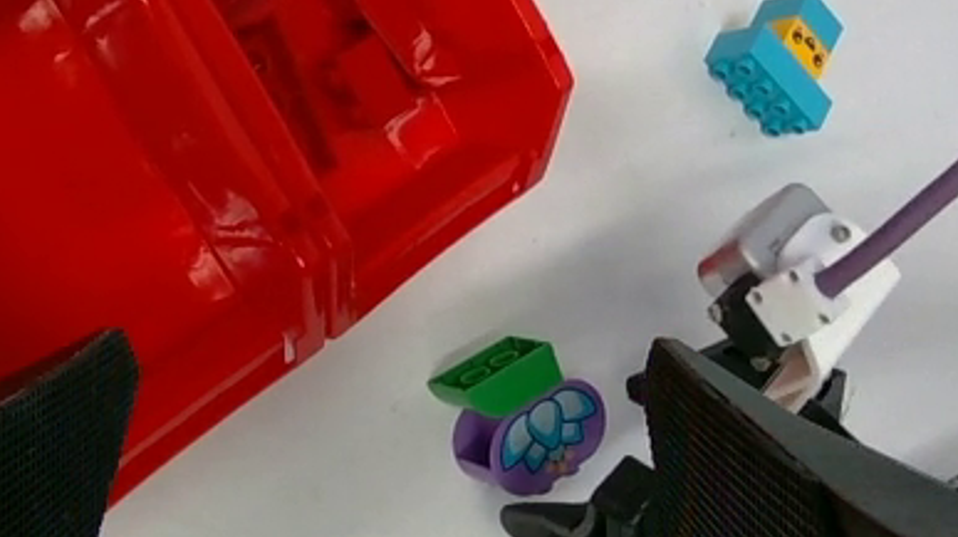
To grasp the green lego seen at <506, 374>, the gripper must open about 3 cm.
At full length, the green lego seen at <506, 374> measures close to 5 cm.
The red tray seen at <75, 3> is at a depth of 33 cm.
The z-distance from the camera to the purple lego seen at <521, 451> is 42 cm.
